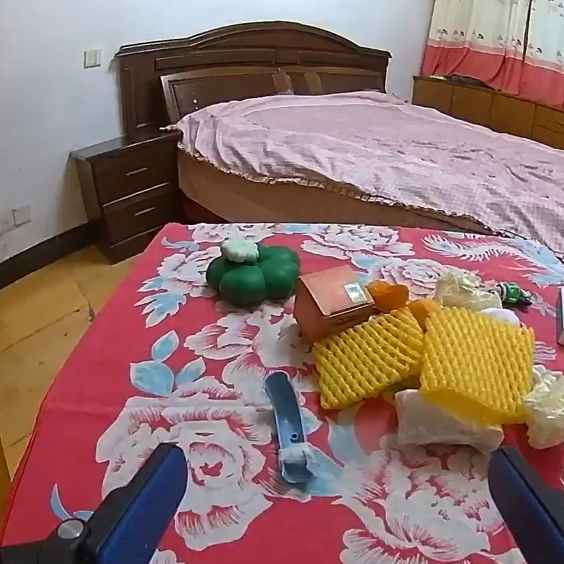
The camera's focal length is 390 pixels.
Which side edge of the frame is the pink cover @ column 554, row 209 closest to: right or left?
right

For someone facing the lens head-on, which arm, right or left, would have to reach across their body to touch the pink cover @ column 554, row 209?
right

